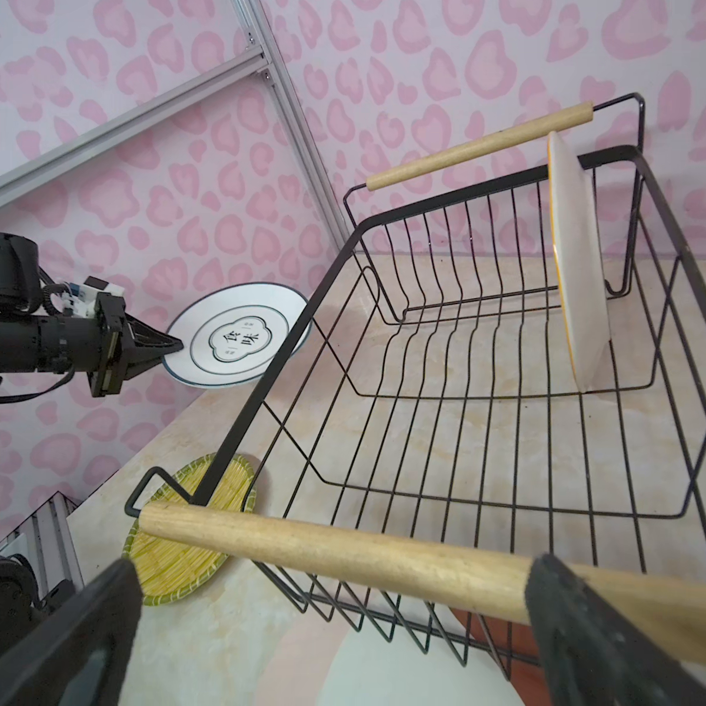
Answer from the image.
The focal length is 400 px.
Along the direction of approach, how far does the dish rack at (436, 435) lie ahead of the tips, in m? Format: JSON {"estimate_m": 0.286}
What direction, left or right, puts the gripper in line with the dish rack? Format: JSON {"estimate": "right"}
